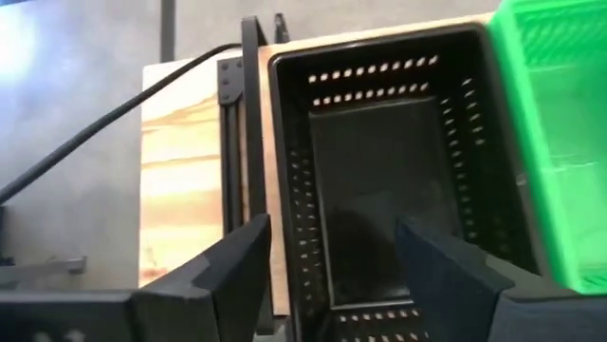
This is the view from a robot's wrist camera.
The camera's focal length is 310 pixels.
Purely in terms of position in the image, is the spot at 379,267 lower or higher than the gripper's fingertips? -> In the image, the spot at 379,267 appears lower than the gripper's fingertips.
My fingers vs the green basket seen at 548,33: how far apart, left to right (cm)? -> Estimate: 14.2 centimetres to the right.
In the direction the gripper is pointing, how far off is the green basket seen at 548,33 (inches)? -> Approx. 4.5 inches.
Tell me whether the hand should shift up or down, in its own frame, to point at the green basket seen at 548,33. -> The gripper should go up.
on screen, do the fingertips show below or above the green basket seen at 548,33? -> In the photo, the fingertips are below the green basket seen at 548,33.
